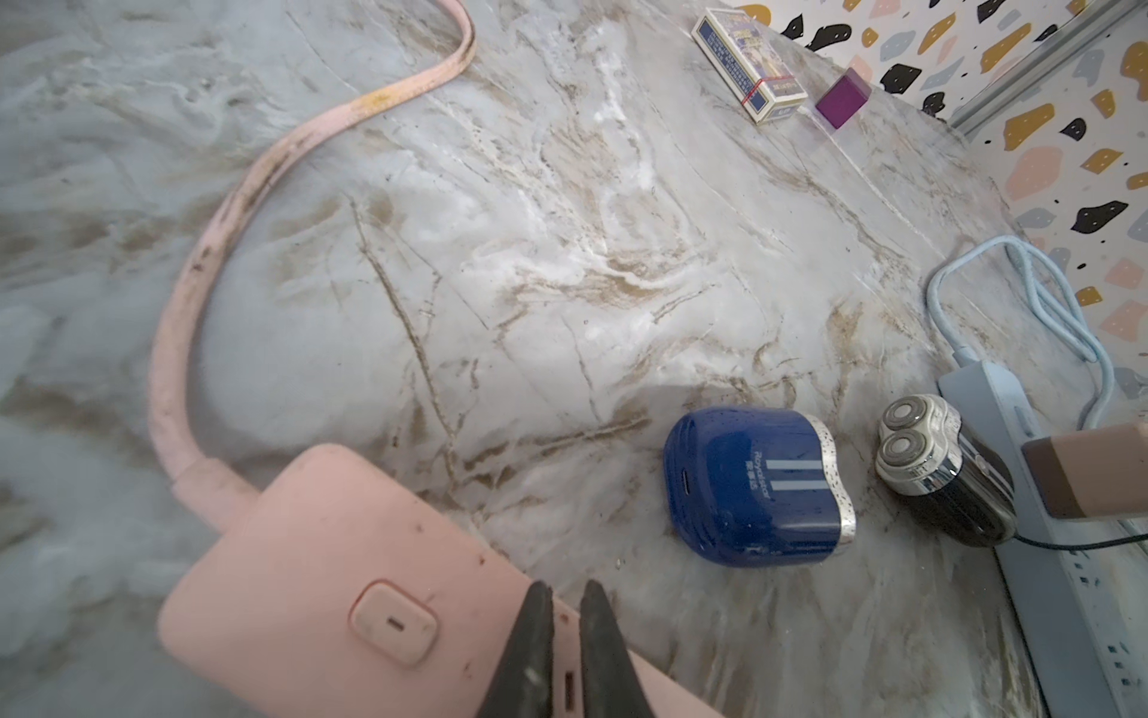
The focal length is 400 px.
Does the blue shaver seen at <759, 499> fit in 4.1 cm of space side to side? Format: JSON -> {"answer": false}
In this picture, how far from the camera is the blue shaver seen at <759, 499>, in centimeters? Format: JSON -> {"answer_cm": 13}
